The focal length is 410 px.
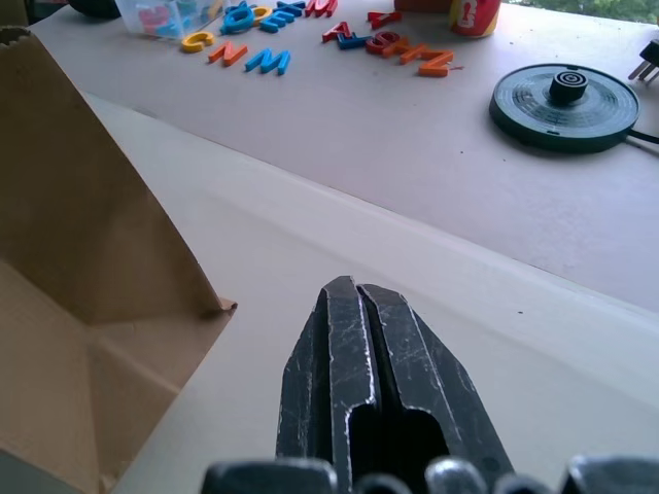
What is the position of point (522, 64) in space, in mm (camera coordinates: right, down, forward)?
(193, -178, 390)

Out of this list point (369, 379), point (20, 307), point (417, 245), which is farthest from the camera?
point (417, 245)

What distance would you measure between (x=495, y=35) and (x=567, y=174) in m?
0.227

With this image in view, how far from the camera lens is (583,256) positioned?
10.04 inches

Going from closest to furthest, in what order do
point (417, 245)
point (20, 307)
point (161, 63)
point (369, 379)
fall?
1. point (369, 379)
2. point (20, 307)
3. point (417, 245)
4. point (161, 63)

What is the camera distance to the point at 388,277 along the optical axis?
0.835 feet

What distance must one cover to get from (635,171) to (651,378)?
16.5cm

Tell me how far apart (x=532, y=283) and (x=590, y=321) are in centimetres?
3.6

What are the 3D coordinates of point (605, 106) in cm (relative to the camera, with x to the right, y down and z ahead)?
(22.9, -11.4, 32.5)

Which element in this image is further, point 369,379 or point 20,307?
point 20,307

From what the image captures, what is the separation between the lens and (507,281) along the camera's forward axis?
24.4cm

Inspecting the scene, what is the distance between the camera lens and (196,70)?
1.469 ft

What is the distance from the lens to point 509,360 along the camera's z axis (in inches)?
8.34

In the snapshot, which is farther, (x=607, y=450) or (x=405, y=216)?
(x=405, y=216)

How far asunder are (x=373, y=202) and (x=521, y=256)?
107 millimetres

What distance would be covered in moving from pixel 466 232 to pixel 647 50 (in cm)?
23.8

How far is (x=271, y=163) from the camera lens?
13.43 inches

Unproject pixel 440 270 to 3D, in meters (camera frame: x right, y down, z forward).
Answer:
(0.073, 0.015, 0.255)

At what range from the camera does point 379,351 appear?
69mm

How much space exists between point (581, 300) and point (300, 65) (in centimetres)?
35.6

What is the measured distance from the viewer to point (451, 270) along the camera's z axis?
0.833 ft

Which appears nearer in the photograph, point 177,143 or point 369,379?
point 369,379

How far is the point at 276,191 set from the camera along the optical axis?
1.043ft
